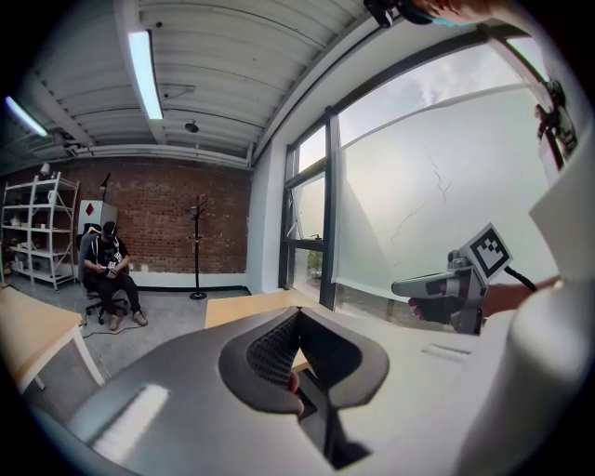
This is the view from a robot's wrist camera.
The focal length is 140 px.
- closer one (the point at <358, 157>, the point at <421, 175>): point at <421, 175>
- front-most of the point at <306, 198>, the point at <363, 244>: point at <363, 244>
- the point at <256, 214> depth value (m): 2.288
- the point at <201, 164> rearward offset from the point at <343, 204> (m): 1.032
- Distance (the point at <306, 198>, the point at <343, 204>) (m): 0.693
